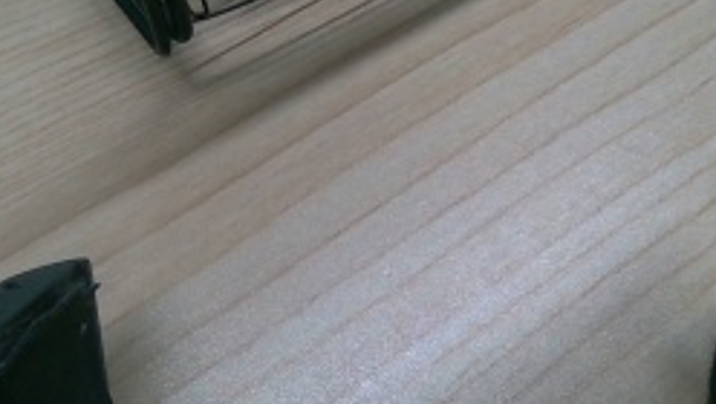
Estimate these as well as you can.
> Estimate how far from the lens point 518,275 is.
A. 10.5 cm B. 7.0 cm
A
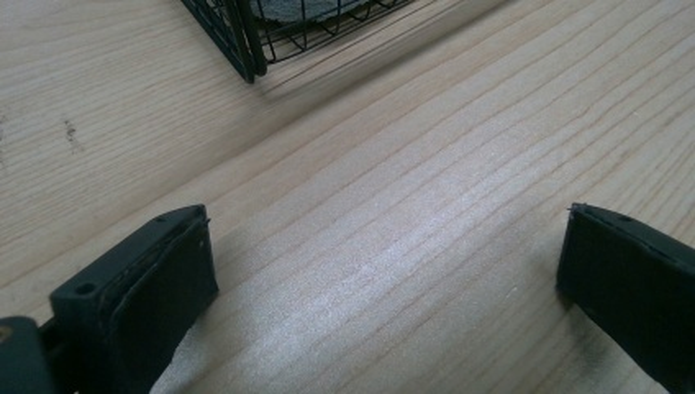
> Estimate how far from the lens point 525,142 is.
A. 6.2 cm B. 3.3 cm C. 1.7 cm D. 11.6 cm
D
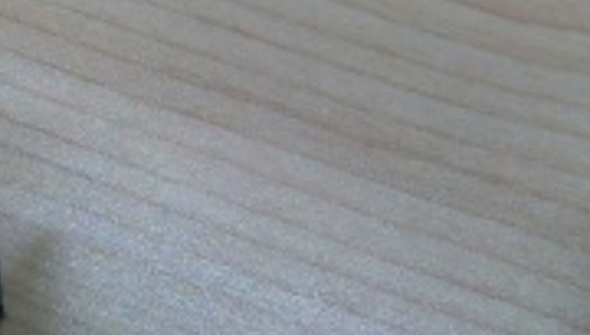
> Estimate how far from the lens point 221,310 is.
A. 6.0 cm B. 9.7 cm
B
